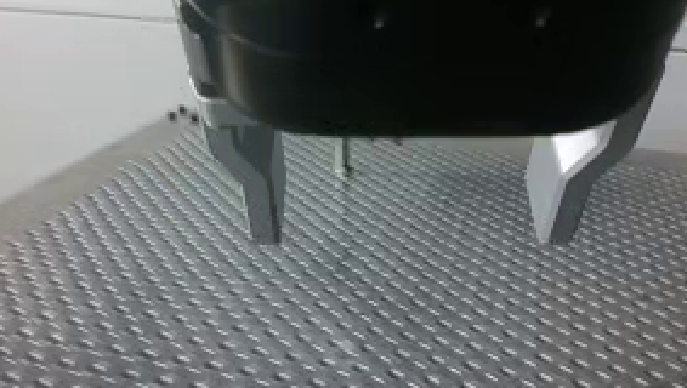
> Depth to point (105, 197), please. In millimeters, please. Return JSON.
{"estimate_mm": 642}
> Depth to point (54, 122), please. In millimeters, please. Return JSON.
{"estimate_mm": 1505}
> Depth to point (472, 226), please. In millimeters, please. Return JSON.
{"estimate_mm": 600}
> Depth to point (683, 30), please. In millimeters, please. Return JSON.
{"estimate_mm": 1220}
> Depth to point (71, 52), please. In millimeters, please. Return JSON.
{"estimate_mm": 1435}
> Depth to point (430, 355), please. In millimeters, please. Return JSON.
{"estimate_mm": 429}
